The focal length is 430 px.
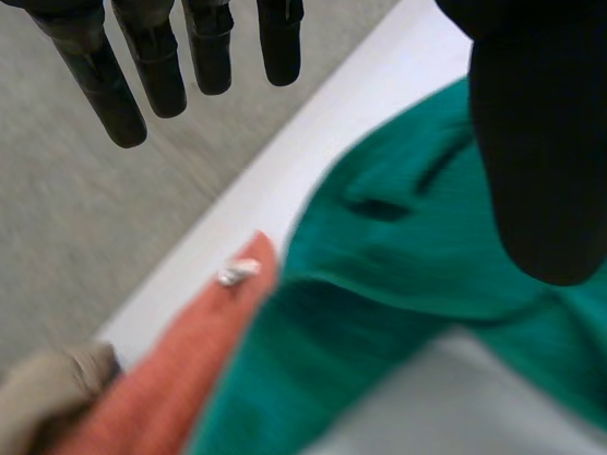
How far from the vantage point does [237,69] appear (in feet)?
2.261

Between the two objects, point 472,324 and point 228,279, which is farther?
point 228,279

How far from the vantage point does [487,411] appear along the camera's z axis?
0.183 m

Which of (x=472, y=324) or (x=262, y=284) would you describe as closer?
(x=472, y=324)

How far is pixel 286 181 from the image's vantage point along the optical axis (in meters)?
0.525

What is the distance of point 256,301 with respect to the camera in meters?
0.315

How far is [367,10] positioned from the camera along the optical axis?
2.657 feet

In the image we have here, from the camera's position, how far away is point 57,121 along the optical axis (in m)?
0.566

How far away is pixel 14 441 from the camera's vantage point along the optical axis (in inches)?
8.88

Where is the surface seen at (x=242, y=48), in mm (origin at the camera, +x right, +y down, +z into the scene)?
(-99, -292, 692)

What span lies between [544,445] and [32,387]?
0.900 ft

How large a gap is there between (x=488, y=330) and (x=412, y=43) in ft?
1.606

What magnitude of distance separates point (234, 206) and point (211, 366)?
1.145 feet

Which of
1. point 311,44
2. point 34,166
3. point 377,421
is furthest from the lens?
point 311,44

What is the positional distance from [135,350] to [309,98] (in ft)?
1.669

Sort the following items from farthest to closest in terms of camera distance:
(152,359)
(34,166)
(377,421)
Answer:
(34,166) > (152,359) > (377,421)

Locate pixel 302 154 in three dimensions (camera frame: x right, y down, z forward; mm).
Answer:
(-1, -95, 560)

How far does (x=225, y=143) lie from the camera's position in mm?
690

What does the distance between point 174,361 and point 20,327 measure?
1.314 ft

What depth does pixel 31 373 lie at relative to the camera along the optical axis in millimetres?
272

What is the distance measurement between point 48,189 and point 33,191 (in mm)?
18

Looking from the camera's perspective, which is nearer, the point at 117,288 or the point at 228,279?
the point at 228,279

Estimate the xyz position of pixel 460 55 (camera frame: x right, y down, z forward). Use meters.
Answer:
(0.161, -0.177, 0.443)
